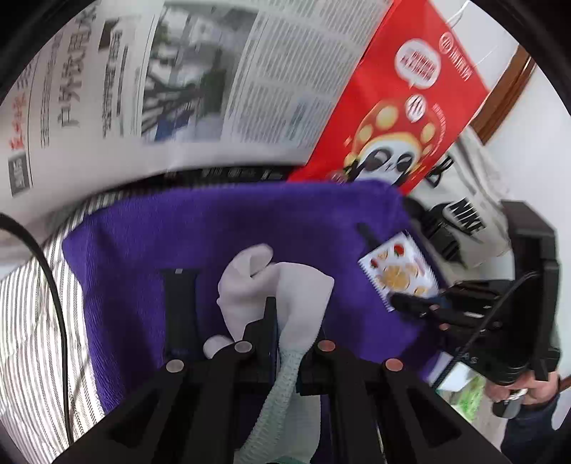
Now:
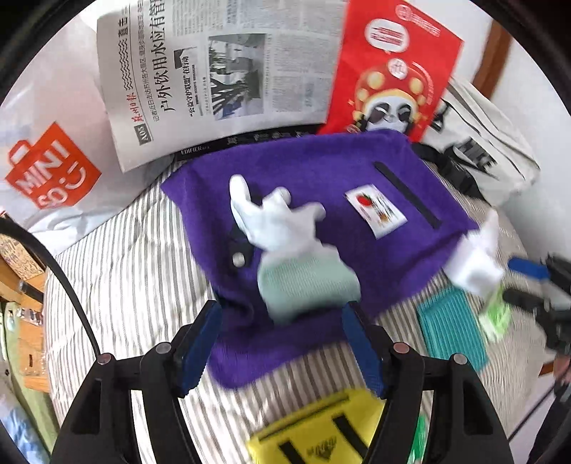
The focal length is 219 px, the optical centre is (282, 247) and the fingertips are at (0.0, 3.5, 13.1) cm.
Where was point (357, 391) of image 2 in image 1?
out of view
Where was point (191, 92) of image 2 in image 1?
[112, 93]
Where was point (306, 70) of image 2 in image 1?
[302, 84]
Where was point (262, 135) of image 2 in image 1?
[214, 173]
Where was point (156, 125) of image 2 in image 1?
[42, 155]
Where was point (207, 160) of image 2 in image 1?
[127, 211]
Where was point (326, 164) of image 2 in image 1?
[298, 223]
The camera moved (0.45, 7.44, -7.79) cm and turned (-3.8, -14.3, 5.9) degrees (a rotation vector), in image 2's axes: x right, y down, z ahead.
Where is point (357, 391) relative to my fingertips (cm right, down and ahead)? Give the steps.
Same point in image 1: out of view, so can't triangulate
Depth by eye ≈ 13.6 cm
Right of the camera ≈ 5.8 cm
Down from the camera ≈ 11.1 cm
Offset = (right, down, depth) - fingertips = (5.8, 11.1, 13.6) - (0.0, 3.5, 13.1) = (5.8, 7.6, 0.5) cm
Would closing now pinch that exact spot? no
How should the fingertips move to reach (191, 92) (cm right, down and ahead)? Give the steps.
Same point in image 1: (112, 93)
Lens distortion: too large to triangulate
Depth by eye ≈ 17.2 cm
Right of the camera ≈ -9.5 cm
Down from the camera ≈ -16.3 cm
Offset = (right, down, depth) - fingertips = (-9.5, -16.3, 17.2) - (0.0, 3.5, 13.1) = (-9.5, -19.8, 4.1) cm
Would closing now pinch that exact spot? no
